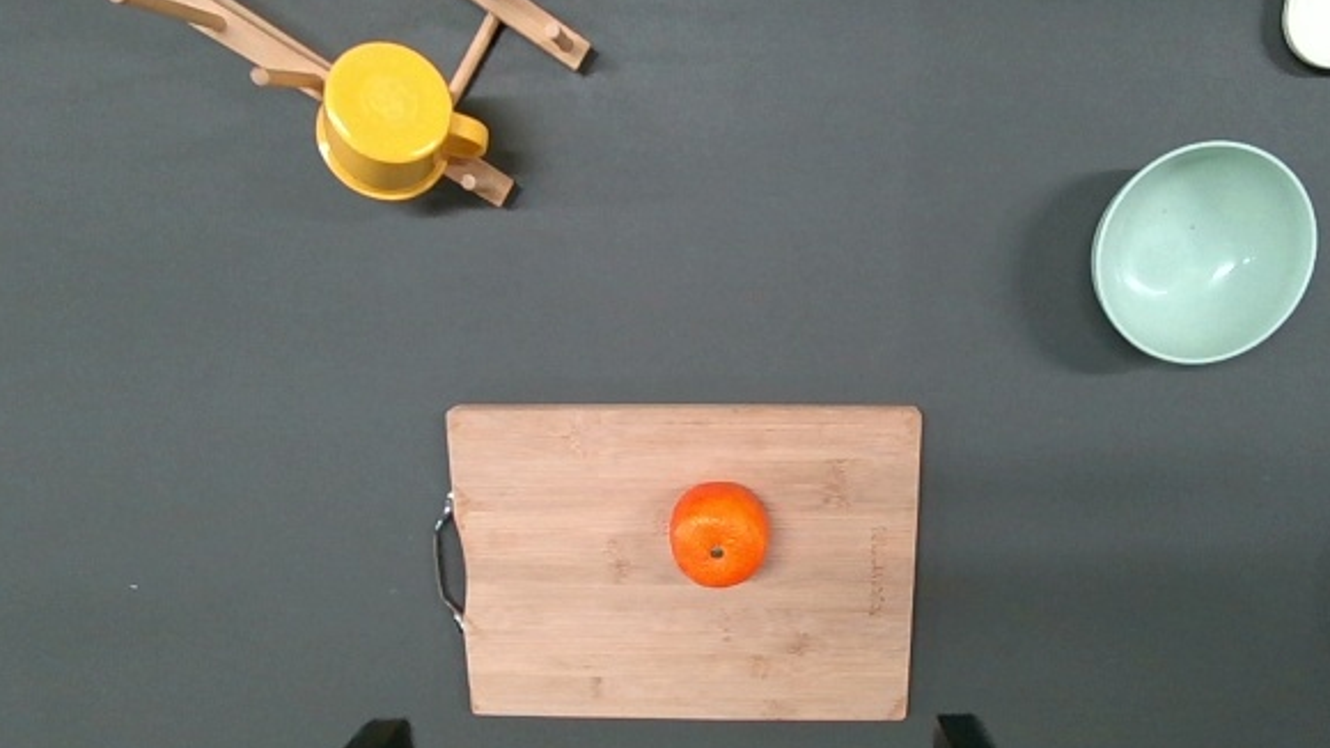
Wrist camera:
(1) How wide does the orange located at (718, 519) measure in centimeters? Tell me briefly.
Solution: Roughly 6.5 cm.
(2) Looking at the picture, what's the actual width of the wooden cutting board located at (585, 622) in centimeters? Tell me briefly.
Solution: About 32.4 cm, judging by the image.
